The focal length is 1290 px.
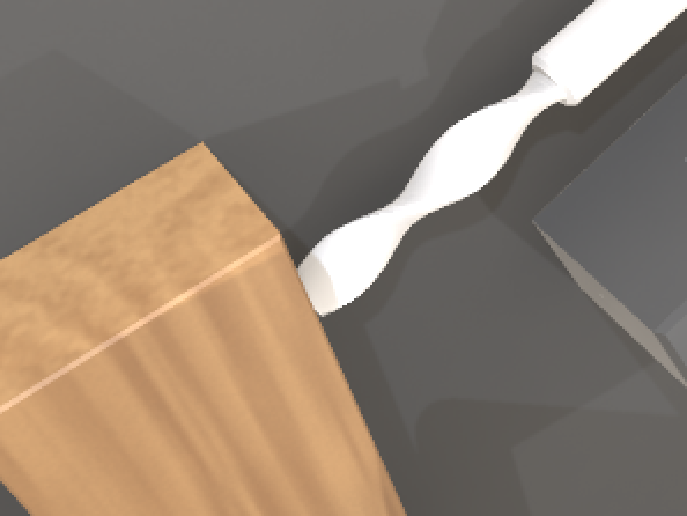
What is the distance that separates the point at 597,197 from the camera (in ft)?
0.647

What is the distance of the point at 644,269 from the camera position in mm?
187

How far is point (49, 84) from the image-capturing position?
146 mm

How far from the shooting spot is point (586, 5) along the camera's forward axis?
0.181m

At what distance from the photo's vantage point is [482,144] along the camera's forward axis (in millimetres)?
178

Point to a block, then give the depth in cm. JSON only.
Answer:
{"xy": [202, 461], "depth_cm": 16.2}

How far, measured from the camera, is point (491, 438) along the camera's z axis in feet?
0.765

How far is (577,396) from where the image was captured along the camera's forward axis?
240 mm
